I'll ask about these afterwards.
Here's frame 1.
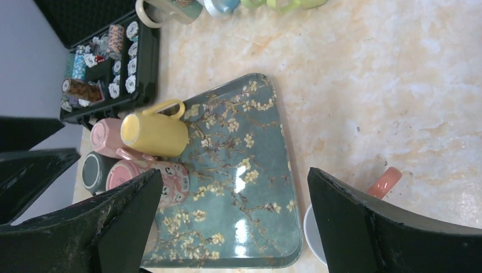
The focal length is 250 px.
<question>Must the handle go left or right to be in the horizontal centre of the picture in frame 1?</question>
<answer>right</answer>
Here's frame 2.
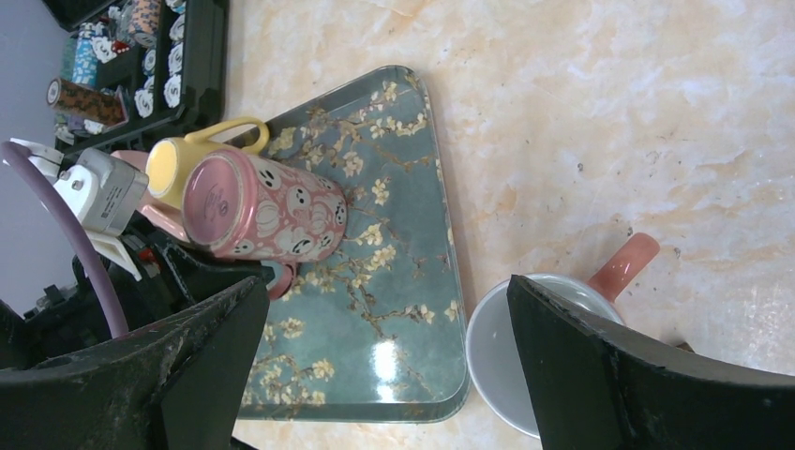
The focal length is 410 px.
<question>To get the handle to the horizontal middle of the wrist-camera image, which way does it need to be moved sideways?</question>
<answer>left</answer>
